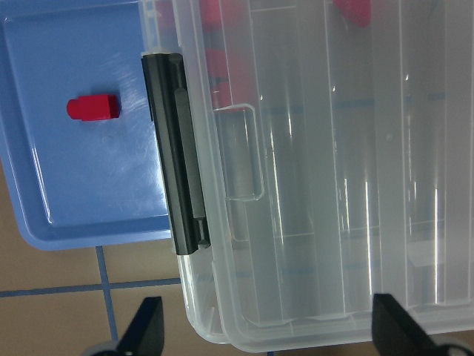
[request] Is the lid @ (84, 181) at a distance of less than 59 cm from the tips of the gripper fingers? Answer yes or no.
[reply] Yes
